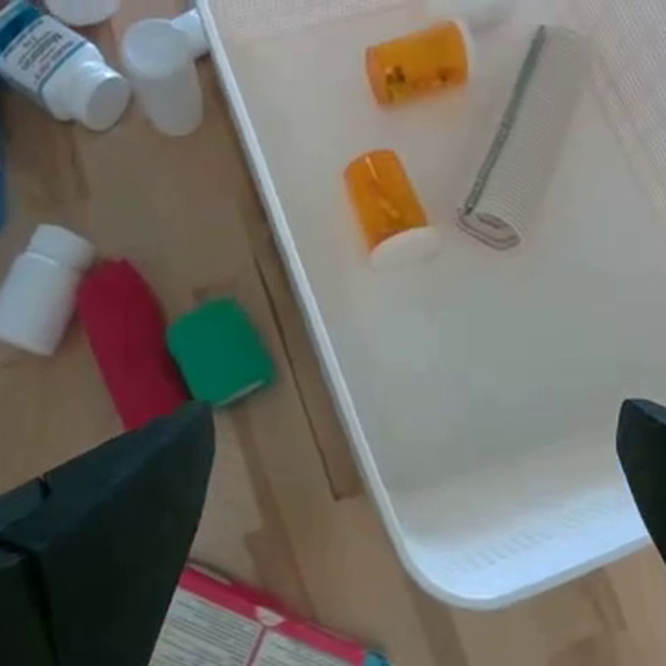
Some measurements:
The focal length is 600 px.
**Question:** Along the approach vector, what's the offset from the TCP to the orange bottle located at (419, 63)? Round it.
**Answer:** 14 inches along the approach axis.

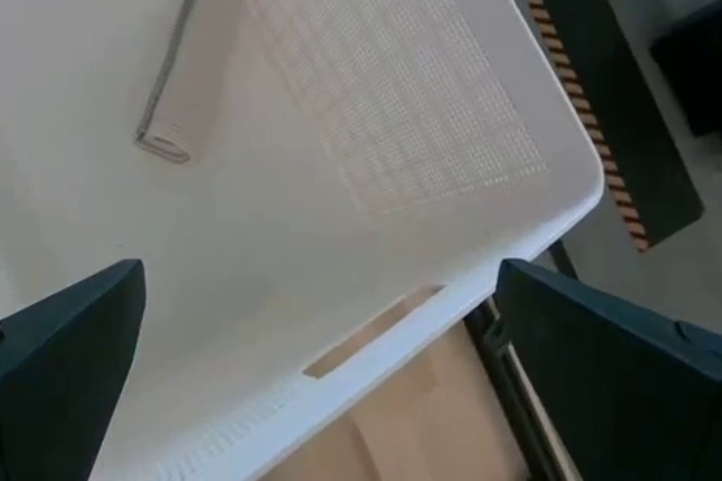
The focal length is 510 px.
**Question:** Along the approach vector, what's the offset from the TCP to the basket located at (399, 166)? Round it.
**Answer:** 11 inches along the approach axis.

